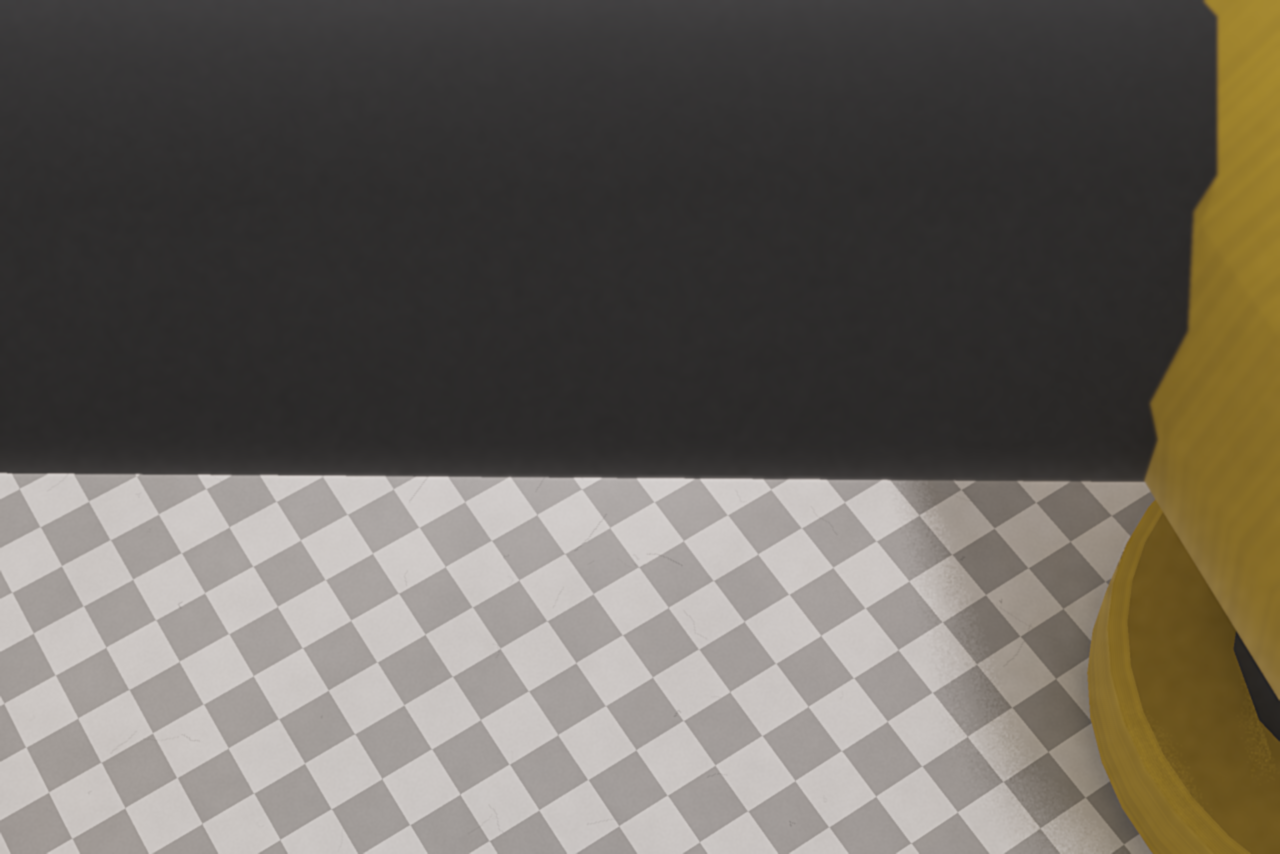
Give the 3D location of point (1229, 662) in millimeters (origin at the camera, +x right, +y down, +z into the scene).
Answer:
(141, 56, 446)

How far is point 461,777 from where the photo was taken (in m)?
0.472

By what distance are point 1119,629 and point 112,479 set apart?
0.274 meters

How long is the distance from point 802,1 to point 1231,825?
27.2cm

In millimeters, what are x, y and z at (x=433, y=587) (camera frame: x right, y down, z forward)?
(-55, 43, 500)

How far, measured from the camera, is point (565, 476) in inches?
10.32

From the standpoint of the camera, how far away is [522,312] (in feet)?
0.758

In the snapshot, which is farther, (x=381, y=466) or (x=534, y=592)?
(x=534, y=592)

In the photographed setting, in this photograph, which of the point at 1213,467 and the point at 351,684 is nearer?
the point at 1213,467

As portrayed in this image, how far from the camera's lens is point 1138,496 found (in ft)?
1.674

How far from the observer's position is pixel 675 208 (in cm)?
22.3

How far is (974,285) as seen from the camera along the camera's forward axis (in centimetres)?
22.0

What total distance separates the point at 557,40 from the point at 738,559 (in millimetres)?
290

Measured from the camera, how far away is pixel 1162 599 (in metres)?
0.455

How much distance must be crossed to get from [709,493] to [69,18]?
296mm

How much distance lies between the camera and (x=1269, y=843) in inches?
16.64

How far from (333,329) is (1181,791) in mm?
272

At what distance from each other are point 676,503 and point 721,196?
294mm

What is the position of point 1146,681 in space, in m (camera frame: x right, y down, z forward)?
(0.121, 0.061, 0.444)

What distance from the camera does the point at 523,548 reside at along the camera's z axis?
1.659 feet

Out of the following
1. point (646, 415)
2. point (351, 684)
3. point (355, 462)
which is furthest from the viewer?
point (351, 684)

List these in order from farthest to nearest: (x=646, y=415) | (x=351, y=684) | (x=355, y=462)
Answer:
(x=351, y=684) > (x=355, y=462) > (x=646, y=415)

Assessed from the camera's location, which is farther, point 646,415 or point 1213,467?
point 646,415
